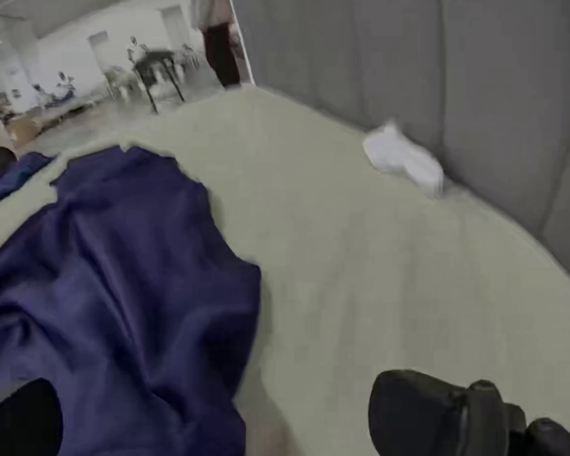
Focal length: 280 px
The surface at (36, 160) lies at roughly 65.3 cm from the camera.
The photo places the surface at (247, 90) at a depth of 77.2 cm.
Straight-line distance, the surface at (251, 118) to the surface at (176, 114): 27.7 cm.
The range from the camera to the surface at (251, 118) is 55.4 cm.
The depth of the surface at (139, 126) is 68.0 cm.
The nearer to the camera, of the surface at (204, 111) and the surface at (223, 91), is the surface at (204, 111).
